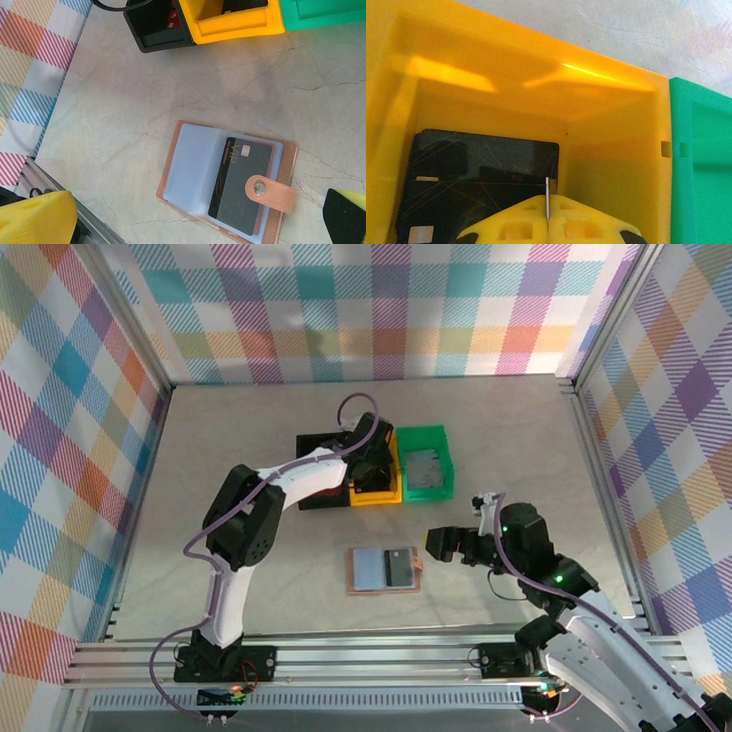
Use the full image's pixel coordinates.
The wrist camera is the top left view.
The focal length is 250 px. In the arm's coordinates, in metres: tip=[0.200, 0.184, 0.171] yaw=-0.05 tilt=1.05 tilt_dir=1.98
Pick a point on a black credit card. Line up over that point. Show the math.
Black credit card: pixel (240, 179)
Where the gripper would land: (319, 213)
Offset right in the image ~ -0.066 m
Offset up in the image ~ 0.035 m
Image right, in the arm's axes = (cos(yaw), sin(yaw)) = (cos(-0.05), sin(-0.05)) = (0.999, -0.050)
Image up, in the arm's axes = (-sin(yaw), cos(yaw)) = (0.050, 0.999)
Move = offset right * image right + offset up * image up = -0.066 * (0.999, -0.050) + 0.035 * (0.050, 0.999) = (-0.064, 0.038) m
Target = tip + move = (0.200, 0.184) + (-0.064, 0.038) = (0.136, 0.222) m
Distance to move = sqrt((-0.064)**2 + 0.038**2) = 0.074 m
Lined up already (within 0.02 m)? 0.074 >= 0.02, so no
